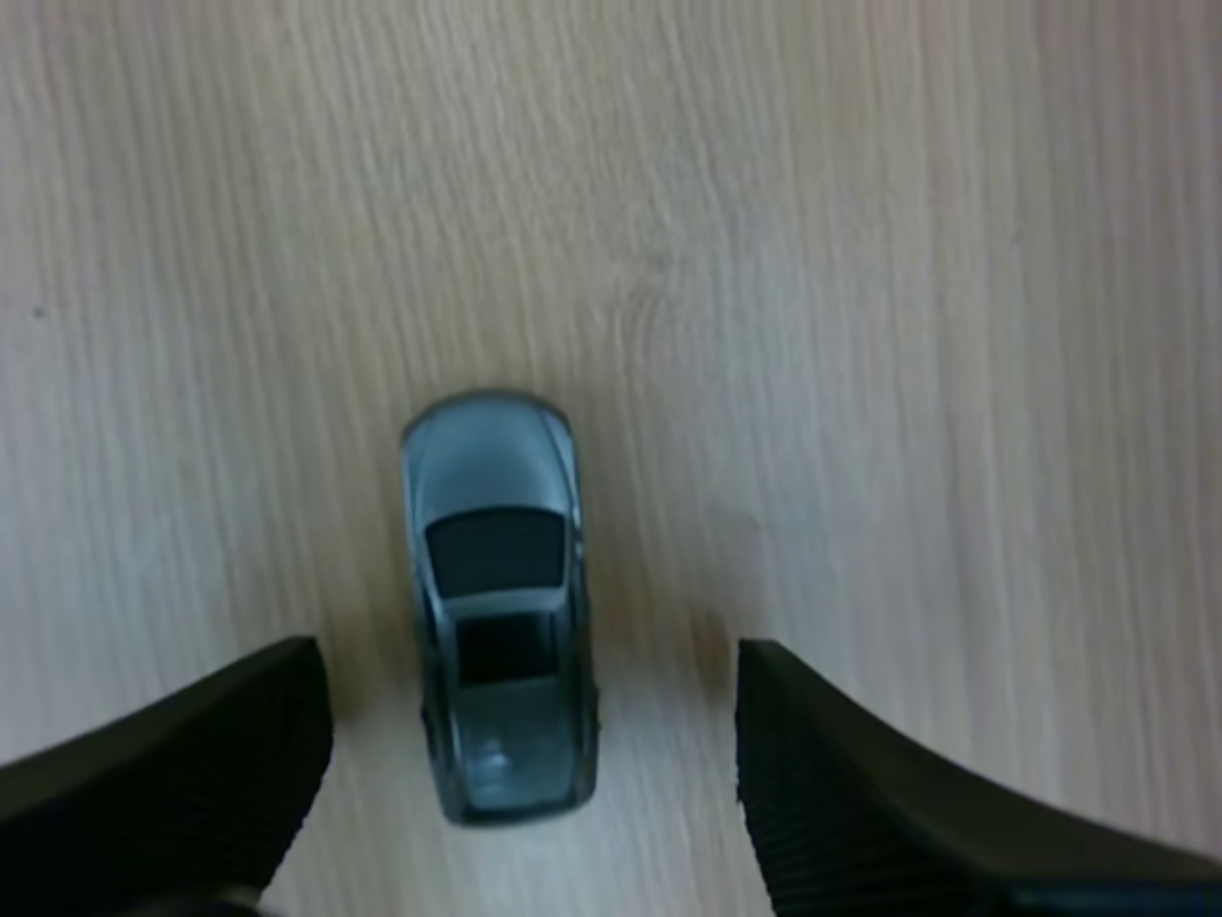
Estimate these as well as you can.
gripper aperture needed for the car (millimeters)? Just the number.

24

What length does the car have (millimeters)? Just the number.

63

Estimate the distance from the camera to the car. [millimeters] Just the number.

105

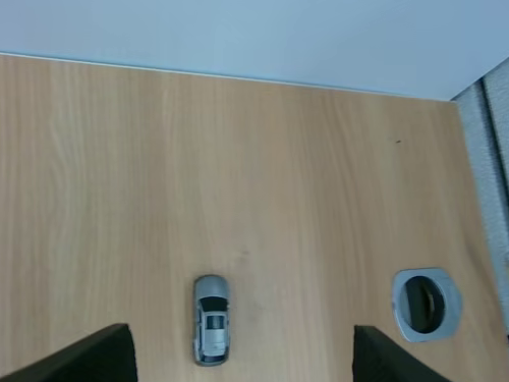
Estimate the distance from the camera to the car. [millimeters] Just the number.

300

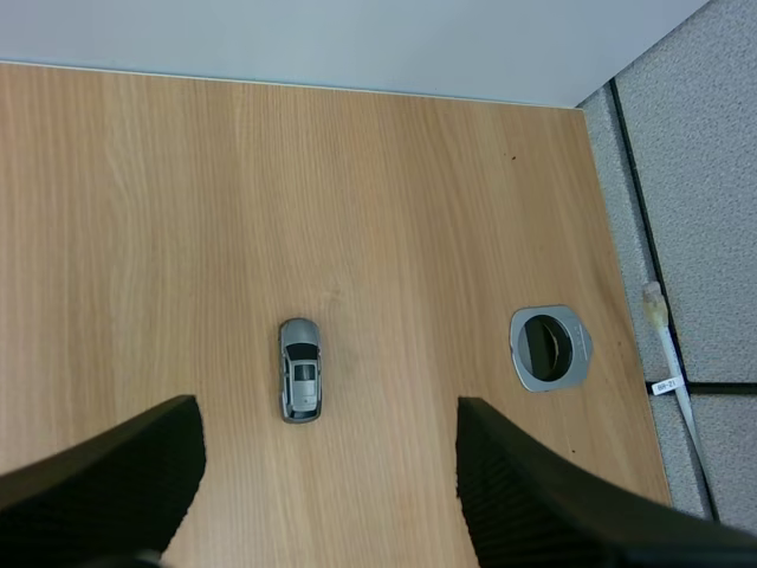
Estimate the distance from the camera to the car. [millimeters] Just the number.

301

